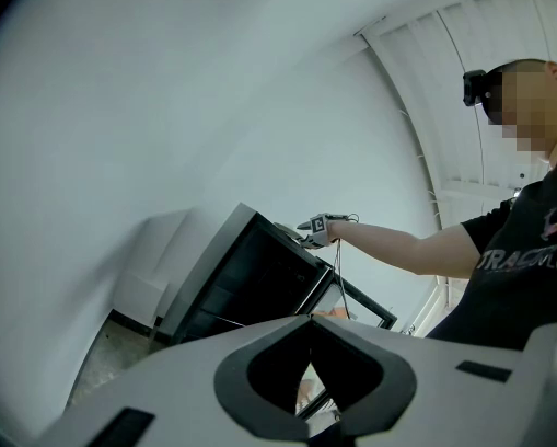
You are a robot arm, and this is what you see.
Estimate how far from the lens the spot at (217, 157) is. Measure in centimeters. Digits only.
78.7
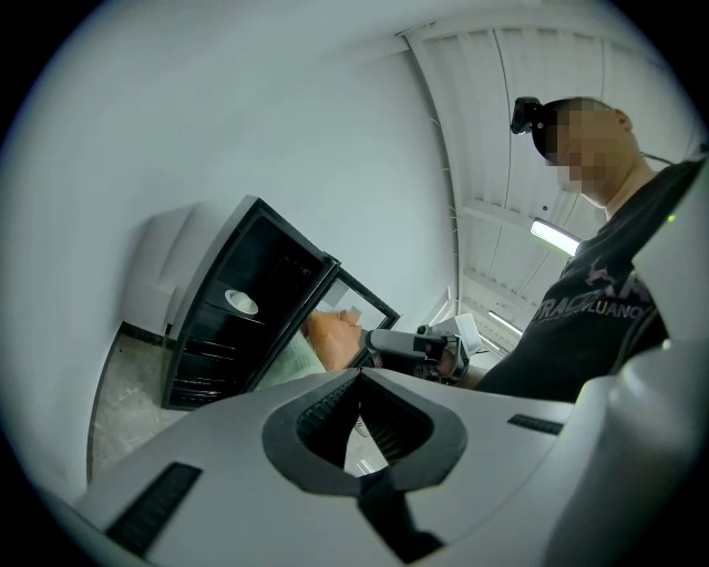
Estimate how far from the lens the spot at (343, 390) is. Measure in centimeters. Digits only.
8.5
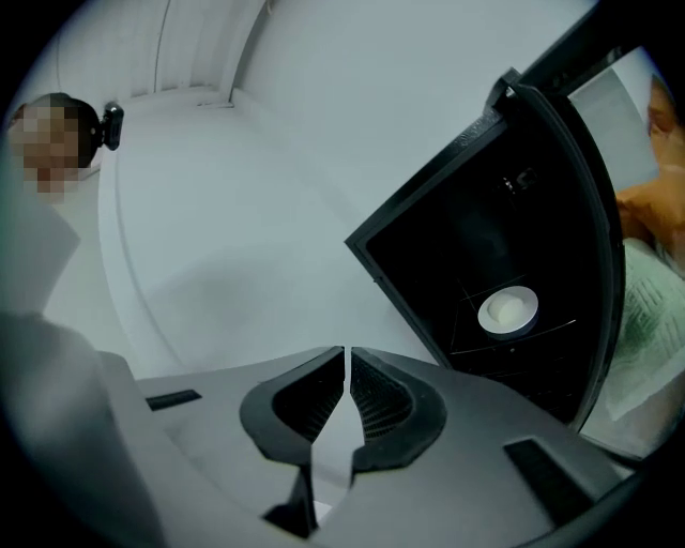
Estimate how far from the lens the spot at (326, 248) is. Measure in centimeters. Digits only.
70.4
